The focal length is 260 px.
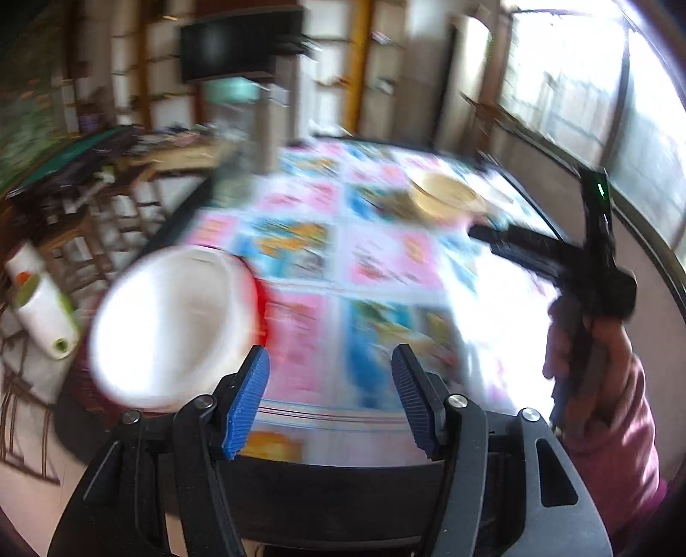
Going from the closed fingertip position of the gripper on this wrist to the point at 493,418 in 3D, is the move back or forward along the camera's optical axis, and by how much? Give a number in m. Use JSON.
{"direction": "back", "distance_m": 0.065}

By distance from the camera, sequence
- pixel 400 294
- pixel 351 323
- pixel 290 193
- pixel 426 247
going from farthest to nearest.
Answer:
pixel 290 193
pixel 426 247
pixel 400 294
pixel 351 323

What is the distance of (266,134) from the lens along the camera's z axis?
1.402 ft

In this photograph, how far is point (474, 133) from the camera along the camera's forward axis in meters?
1.477

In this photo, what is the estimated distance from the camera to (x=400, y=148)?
2.364 feet

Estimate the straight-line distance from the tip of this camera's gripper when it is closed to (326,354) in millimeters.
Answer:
110

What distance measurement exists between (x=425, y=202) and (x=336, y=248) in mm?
185

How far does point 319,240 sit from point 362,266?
0.237 feet

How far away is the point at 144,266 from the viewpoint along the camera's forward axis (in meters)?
0.194

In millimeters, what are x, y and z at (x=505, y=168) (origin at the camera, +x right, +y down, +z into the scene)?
(1250, -801, 1439)

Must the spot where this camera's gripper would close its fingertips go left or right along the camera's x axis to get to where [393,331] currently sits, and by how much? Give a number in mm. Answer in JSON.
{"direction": "right", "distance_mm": 66}

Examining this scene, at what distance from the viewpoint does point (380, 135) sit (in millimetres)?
2180

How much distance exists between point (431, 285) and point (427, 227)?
0.447 ft

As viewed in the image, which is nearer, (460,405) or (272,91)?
(460,405)

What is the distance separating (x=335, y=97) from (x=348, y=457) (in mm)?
2608

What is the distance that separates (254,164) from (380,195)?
233 millimetres

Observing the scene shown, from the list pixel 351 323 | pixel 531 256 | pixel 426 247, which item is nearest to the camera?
pixel 531 256

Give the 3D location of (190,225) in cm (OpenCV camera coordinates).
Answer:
(-21.1, -8.5, 35.7)

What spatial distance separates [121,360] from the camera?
155mm

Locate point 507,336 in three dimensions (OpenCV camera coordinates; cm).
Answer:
(21.5, 6.7, 26.1)

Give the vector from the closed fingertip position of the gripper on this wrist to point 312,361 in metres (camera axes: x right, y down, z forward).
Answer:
(-0.015, 0.037, 0.099)

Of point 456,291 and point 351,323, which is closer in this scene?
point 351,323

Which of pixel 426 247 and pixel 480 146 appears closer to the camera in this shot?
pixel 426 247

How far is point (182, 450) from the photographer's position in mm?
52

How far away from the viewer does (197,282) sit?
0.664 feet

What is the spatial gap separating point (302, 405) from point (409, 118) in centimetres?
249.5

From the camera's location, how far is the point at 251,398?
0.089 meters
